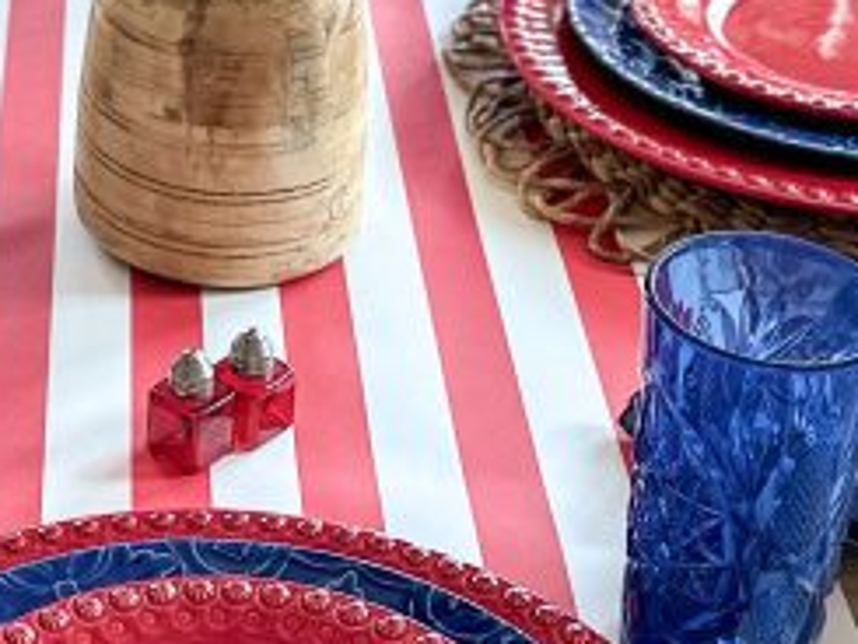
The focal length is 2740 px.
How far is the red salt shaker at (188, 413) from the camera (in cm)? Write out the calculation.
Edges: (189, 350), (189, 477)
Real span ≈ 4.5 cm
Span in pixels = 477 - 350 = 127 px
Depth = focal length · real span / span in pixels = 2740 · 4.5 / 127 = 97.1 cm
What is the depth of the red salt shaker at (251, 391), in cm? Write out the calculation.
Edges: (242, 332), (265, 446)
Real span ≈ 4.2 cm
Span in pixels = √((265 - 242)² + (446 - 332)²) = 116 px
Depth = focal length · real span / span in pixels = 2740 · 4.2 / 116 = 99.2 cm
